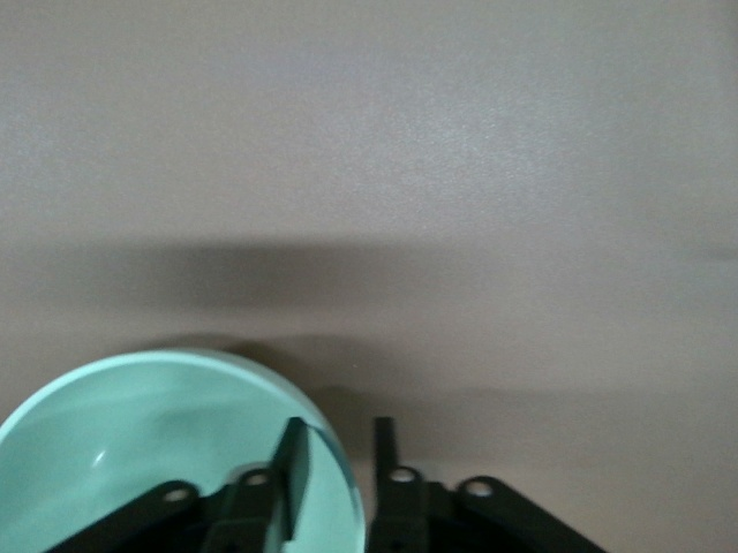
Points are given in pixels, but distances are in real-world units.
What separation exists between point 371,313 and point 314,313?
2.5 cm

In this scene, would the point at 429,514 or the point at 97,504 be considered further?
the point at 97,504

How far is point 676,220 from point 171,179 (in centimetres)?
21.1

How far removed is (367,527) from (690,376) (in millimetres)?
160

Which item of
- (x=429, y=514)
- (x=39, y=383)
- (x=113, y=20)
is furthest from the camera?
(x=39, y=383)

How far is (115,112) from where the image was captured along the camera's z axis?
0.18 m

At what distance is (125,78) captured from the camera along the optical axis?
17.7 centimetres

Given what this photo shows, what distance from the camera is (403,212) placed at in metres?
0.18

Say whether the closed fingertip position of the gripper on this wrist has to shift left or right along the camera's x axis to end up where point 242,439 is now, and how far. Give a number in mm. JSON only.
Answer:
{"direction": "left", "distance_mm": 43}

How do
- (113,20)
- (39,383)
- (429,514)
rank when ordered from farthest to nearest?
(39,383) > (113,20) > (429,514)

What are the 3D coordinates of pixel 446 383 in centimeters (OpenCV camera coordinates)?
(3.3, 4.6, 19.6)

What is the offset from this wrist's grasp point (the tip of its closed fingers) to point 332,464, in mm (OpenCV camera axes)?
(-4, 10, 2)

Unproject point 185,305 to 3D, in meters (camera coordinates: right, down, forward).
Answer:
(-0.080, 0.012, 0.191)

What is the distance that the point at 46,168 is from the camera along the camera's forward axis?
182mm

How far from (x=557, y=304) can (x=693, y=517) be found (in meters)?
0.12

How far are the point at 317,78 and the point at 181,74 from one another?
5.5 cm

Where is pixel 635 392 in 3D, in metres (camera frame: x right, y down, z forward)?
(0.117, 0.051, 0.197)

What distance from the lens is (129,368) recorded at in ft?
0.55

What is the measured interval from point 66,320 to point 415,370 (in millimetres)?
153

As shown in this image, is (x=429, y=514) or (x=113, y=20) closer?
(x=429, y=514)

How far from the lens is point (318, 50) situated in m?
0.18

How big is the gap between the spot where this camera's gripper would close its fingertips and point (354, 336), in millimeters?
45

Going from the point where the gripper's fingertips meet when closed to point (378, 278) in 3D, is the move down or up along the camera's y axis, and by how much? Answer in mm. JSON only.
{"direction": "up", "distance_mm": 60}

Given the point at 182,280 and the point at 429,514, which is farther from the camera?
the point at 182,280

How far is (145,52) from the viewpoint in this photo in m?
0.18

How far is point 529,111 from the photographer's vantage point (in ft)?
0.59

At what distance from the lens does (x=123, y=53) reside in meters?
0.18
